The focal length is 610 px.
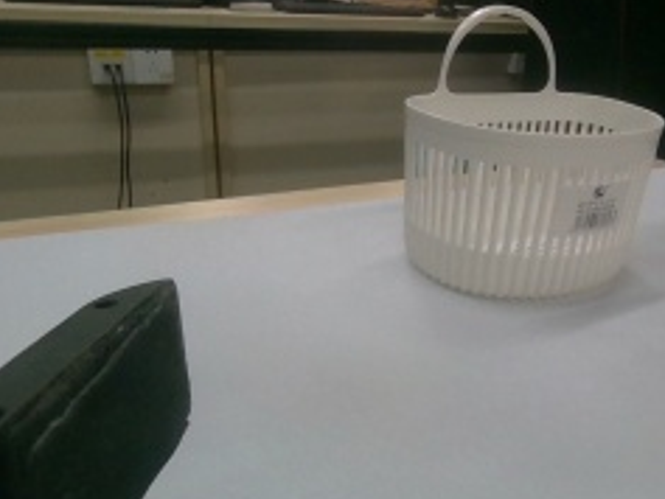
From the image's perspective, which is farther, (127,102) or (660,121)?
(127,102)

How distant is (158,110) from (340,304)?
4.018 ft

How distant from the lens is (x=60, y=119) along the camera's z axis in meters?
1.39

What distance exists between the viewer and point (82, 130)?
1415 millimetres

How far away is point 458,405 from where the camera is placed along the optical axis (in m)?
0.26

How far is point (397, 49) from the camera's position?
161.3cm

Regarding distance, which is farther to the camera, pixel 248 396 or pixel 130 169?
pixel 130 169

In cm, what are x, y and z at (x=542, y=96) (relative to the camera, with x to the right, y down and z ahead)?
(14.8, -10.7, 41.5)

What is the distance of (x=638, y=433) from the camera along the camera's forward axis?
243mm

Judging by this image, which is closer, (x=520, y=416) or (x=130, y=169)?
(x=520, y=416)

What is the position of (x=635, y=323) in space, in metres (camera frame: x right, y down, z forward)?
(0.171, 0.042, 0.324)

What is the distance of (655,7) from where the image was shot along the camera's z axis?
3.634 feet

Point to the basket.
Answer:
[528,192]

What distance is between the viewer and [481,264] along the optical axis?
0.34m

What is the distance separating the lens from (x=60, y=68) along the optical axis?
4.437 feet

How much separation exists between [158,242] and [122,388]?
0.36m

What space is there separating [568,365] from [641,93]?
107.8 cm

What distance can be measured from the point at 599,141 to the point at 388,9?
1.53 meters
